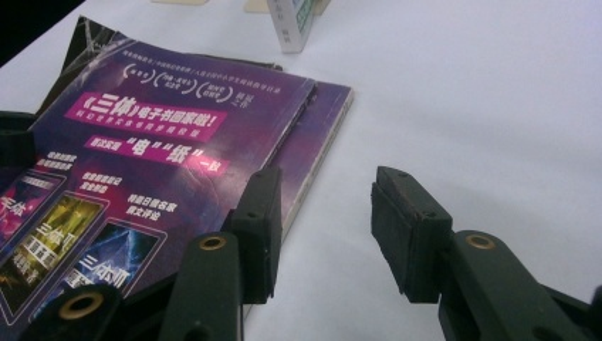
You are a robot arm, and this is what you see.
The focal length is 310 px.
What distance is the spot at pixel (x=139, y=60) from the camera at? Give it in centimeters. 23.8 centimeters
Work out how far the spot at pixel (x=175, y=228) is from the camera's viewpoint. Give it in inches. 6.3 inches
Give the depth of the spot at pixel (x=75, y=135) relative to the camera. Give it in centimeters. 21.4 centimeters
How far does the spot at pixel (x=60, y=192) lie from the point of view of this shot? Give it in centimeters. 18.9 centimeters
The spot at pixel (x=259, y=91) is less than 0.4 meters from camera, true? yes
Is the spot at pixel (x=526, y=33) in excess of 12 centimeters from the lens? yes
